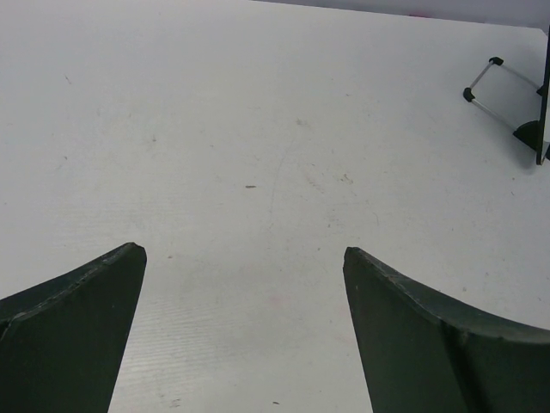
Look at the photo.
- From where this photo was taken, how far away is the point at (436,232)?
A: 161 millimeters
B: 794 millimeters
C: 275 millimeters
D: 467 millimeters
- D: 467 millimeters
- In three-dimensional space, how far apart are the point at (188,270) and the point at (388,231)?
A: 239 millimeters
B: 96 millimeters
C: 151 millimeters
D: 377 millimeters
- A: 239 millimeters
- What's the depth to the point at (84,246)?
A: 344 millimeters
B: 231 millimeters
- A: 344 millimeters
- Compare the depth of the point at (182,281) and the point at (388,231). Which is farther?
A: the point at (182,281)
B: the point at (388,231)
- B: the point at (388,231)
- i need the depth for the point at (188,270)
A: 179 millimeters
B: 361 millimeters
- B: 361 millimeters
- Answer this for the image: the point at (15,226) closer to the camera than the point at (528,145)?
A: Yes
B: No
- A: Yes
